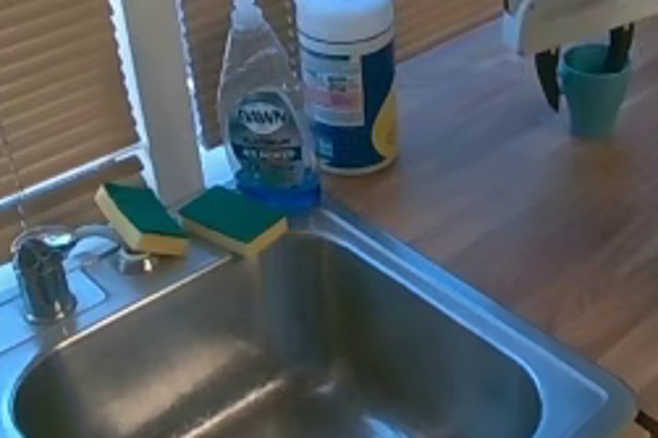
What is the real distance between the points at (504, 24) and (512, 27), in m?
0.017
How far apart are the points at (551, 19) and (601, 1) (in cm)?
6.3
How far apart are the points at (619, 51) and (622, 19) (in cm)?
5.0
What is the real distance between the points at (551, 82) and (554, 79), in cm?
0.4
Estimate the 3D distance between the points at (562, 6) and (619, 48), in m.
0.119
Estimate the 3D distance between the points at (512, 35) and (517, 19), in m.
0.023
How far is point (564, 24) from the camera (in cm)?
113.3
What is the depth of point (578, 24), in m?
1.141
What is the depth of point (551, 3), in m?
1.108
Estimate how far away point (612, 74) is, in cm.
123.4
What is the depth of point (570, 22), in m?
1.134
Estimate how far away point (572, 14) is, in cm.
113.0
